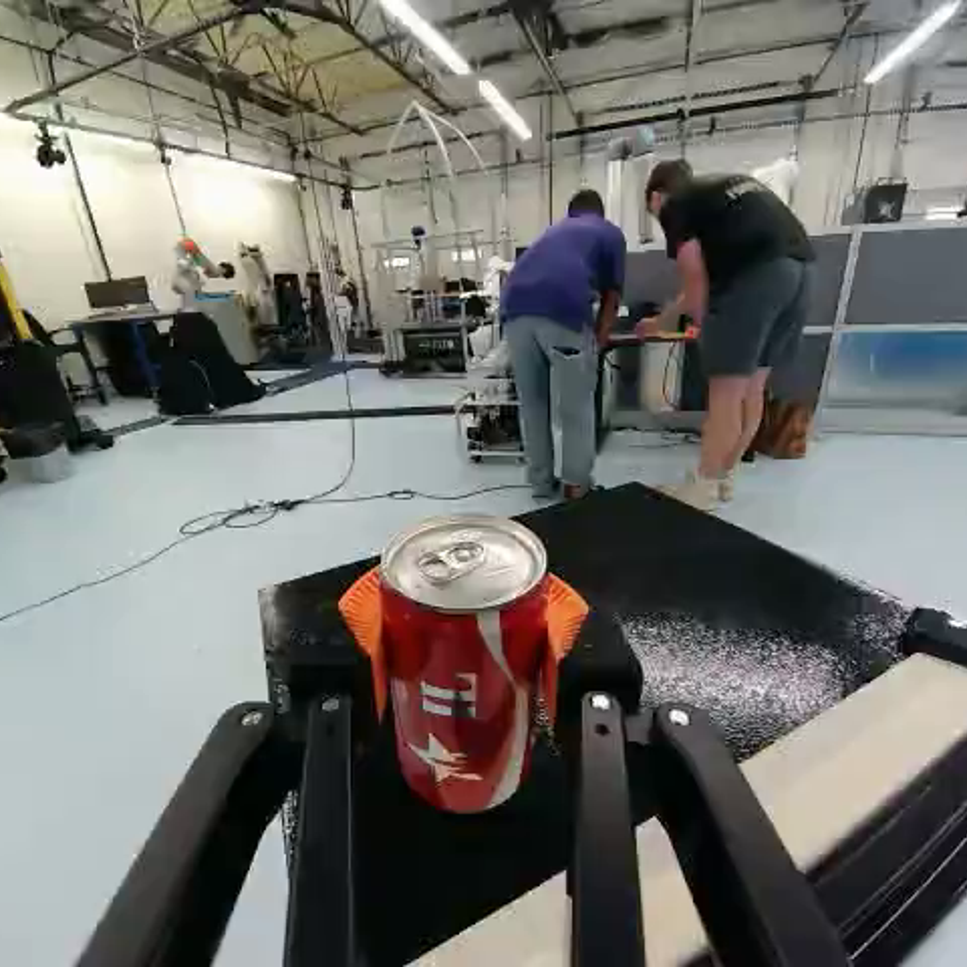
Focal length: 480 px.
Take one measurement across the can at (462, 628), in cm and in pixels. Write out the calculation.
Physical size ~ 12.0 cm
Edge pixels: (462, 516), (462, 810)
Apparent size = 810 - 516 = 294 px
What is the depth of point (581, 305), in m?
2.03
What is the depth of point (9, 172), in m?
4.89
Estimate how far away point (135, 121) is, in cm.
583.1
